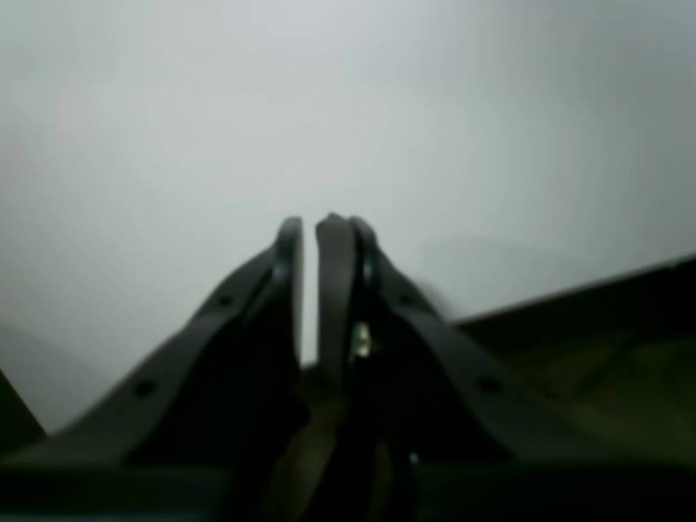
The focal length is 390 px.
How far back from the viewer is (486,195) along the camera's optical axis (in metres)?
0.139

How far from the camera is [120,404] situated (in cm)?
5.7

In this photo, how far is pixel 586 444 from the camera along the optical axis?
0.056 meters

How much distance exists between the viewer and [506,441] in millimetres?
55

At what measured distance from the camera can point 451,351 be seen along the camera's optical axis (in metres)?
0.073

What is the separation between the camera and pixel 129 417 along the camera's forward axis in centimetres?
5.5

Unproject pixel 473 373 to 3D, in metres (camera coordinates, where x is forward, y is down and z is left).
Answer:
(0.069, 0.019, -0.021)

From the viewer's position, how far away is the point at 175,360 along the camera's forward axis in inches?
2.61

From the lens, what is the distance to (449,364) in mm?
70

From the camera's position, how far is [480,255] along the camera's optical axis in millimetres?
146
